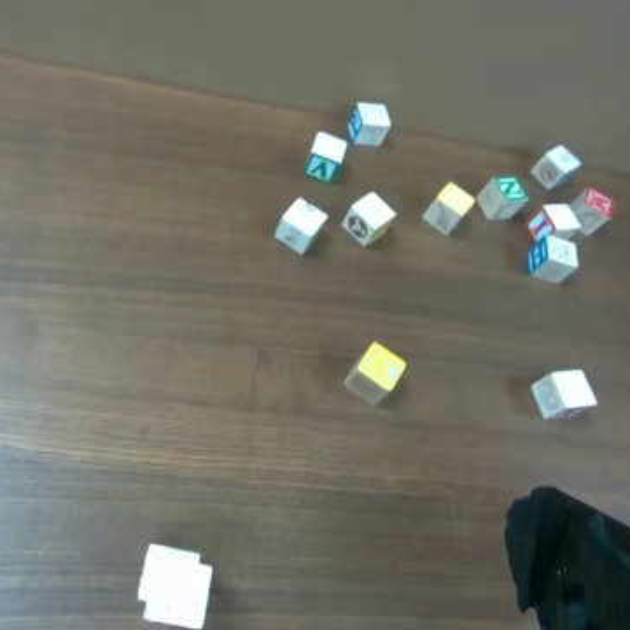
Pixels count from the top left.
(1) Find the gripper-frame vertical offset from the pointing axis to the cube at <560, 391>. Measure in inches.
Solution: 6.9 inches down
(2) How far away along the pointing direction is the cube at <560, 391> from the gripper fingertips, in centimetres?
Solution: 30.3 centimetres
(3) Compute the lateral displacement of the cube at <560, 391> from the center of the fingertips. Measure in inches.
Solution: 9.7 inches to the right
